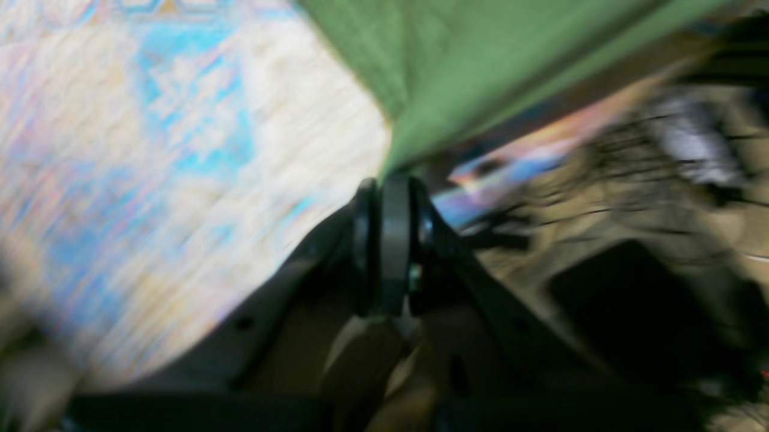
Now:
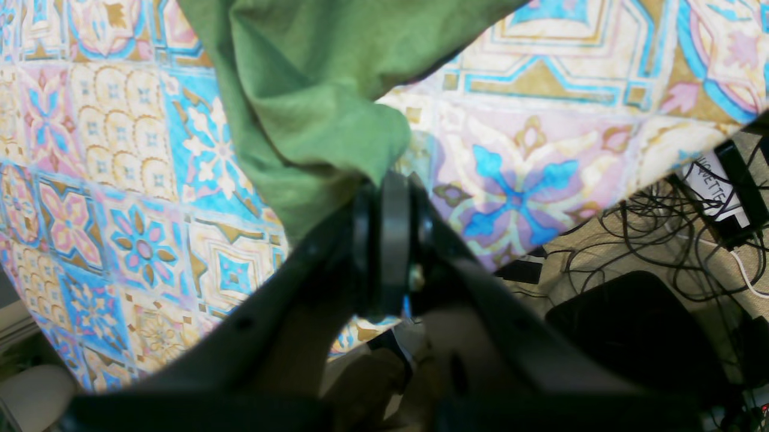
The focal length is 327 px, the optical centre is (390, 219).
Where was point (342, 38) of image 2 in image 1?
out of view
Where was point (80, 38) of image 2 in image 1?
out of view
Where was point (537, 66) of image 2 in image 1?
out of view
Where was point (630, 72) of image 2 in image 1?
out of view
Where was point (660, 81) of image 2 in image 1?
out of view
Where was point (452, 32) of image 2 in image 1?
out of view
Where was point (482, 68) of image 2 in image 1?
out of view
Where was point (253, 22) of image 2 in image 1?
out of view
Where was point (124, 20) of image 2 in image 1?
out of view
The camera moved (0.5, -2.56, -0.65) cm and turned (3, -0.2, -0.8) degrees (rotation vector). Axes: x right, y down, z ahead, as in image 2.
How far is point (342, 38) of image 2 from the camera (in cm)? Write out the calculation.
Match in image 1: out of view, so can't triangulate
Estimated depth ≈ 14.4 cm
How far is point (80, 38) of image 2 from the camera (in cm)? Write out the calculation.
Match in image 1: out of view, so can't triangulate
Estimated depth ≈ 21.8 cm
